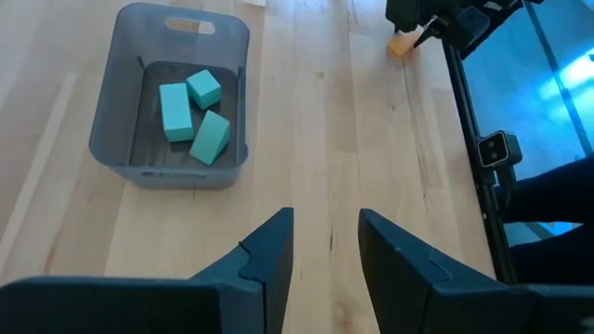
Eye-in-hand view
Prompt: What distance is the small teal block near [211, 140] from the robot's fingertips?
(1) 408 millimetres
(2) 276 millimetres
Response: (2)

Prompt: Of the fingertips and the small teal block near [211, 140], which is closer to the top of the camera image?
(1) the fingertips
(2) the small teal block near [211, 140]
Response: (2)

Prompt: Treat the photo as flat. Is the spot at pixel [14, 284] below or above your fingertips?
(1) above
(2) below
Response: (2)

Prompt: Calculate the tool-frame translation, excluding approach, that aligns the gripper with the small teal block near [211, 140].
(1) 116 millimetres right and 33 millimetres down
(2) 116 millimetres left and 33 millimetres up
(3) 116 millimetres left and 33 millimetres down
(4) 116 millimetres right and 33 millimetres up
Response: (3)

